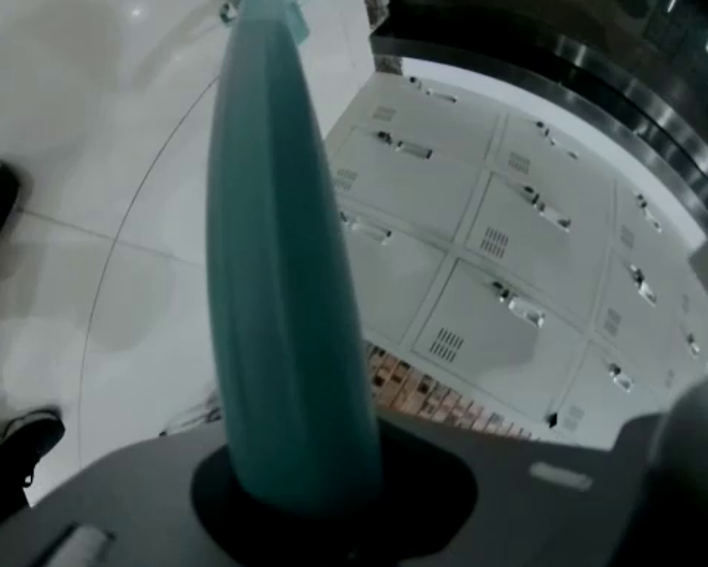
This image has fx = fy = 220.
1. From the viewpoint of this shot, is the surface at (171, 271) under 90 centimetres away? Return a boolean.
true
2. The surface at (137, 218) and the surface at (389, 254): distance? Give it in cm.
53.2
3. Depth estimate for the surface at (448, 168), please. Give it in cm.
55.6
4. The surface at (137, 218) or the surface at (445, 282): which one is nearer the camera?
surface at (137, 218)
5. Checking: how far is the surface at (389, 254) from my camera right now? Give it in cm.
53.9
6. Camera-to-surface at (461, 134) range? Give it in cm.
56.8
